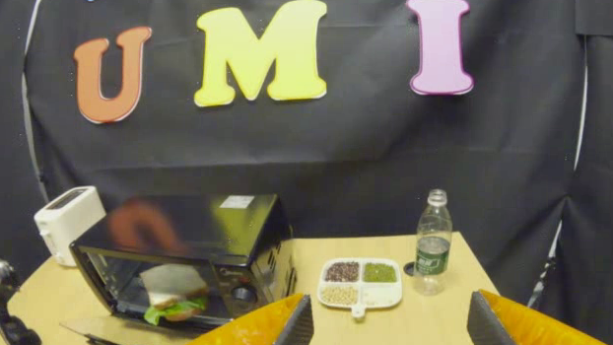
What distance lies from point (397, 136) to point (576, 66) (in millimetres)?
565

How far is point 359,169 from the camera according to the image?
2.584 ft

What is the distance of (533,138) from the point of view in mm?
679

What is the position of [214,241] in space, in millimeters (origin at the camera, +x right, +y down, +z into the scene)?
(-141, 112, 448)

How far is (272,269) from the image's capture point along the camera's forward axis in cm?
46.9

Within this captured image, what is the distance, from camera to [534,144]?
0.682 m

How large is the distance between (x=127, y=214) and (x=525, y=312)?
0.650 meters

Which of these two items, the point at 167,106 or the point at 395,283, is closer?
the point at 395,283

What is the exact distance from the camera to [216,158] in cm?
82.2

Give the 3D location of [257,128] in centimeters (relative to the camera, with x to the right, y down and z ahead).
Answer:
(-12.7, -12.5, 79.6)

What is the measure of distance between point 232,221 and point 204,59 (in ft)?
1.694

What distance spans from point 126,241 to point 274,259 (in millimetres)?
256

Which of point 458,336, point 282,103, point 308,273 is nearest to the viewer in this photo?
point 458,336

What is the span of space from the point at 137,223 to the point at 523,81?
3.150ft

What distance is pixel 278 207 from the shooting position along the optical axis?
0.586 m

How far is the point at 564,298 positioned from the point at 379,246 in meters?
0.663

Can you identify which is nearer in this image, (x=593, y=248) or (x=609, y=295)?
(x=609, y=295)

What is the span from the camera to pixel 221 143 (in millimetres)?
817

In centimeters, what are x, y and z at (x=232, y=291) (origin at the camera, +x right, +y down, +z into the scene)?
(-10.9, 18.0, 39.7)

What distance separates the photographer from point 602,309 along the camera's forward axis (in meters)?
0.484

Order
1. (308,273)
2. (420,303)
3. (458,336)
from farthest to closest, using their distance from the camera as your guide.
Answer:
1. (308,273)
2. (420,303)
3. (458,336)

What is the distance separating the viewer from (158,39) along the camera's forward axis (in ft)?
2.420
